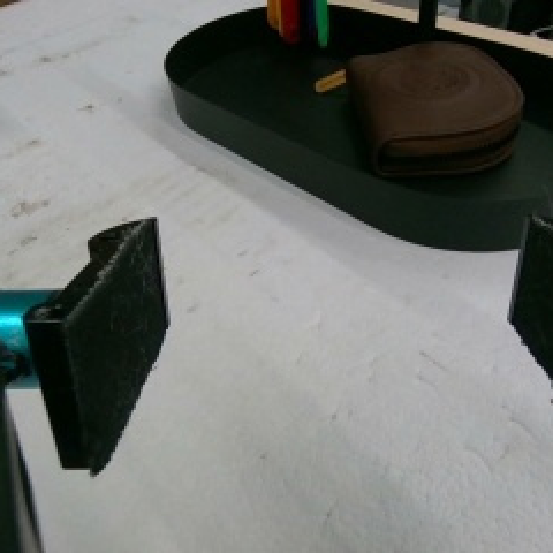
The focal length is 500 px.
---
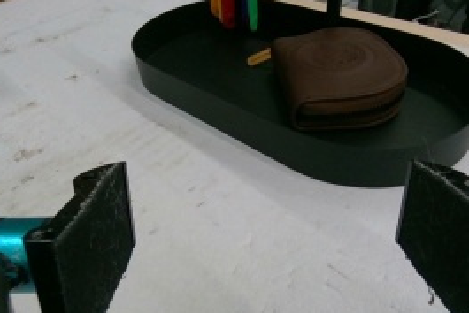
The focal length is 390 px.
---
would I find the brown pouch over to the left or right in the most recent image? right
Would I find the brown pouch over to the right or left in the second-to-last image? right
